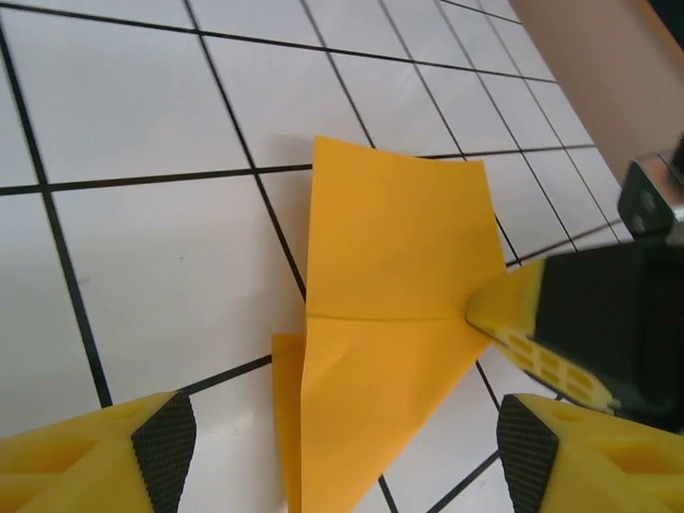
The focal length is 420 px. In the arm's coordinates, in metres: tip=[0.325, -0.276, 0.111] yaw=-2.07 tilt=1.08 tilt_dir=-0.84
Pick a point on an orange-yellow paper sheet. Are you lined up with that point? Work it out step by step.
Orange-yellow paper sheet: pixel (404, 245)
Going straight down, the gripper lands at: (211, 451)
Offset right in the image ~ 0.073 m
Offset up in the image ~ 0.098 m
Image right, in the arm's axes = (cos(yaw), sin(yaw)) = (cos(-2.07), sin(-2.07)) = (-0.479, -0.878)
Image up, in the arm's axes = (-sin(yaw), cos(yaw)) = (0.878, -0.479)
Move = offset right * image right + offset up * image up = 0.073 * (-0.479, -0.878) + 0.098 * (0.878, -0.479) = (0.051, -0.111) m
New position = tip + move = (0.325, -0.276) + (0.051, -0.111) = (0.376, -0.387) m
Distance to move = sqrt(0.051**2 + (-0.111)**2) = 0.122 m
Lined up (within 0.02 m)? 0.122 >= 0.02, so no
